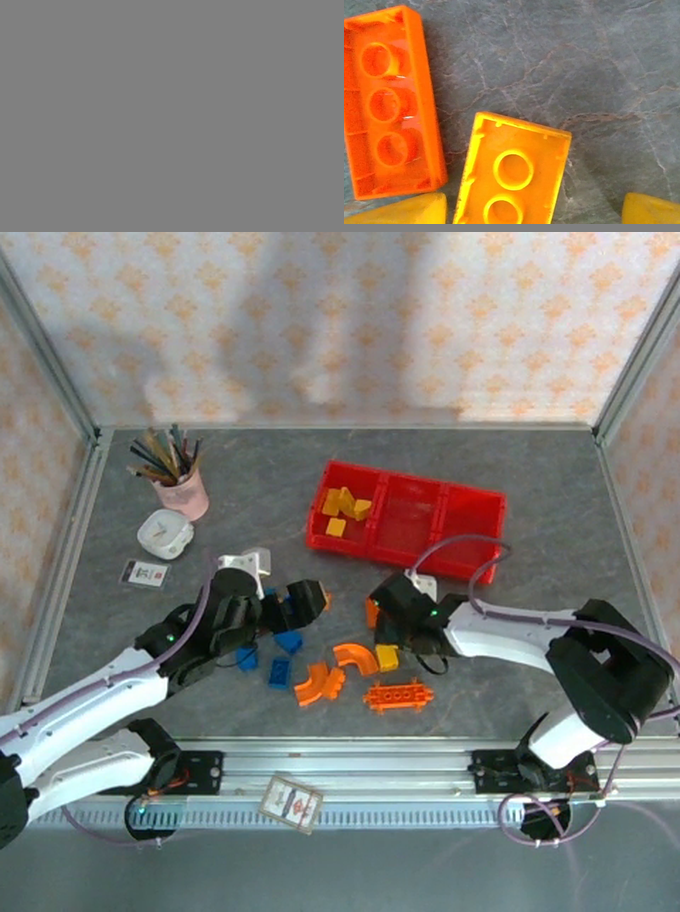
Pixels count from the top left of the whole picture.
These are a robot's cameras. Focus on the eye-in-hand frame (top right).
**Question:** displacement to the upturned orange brick @ (385, 101), fingertip origin, gripper axes
Roughly is fine. Tell me briefly.
**Answer:** It needs 2 inches left, 1 inch up and 1 inch forward.

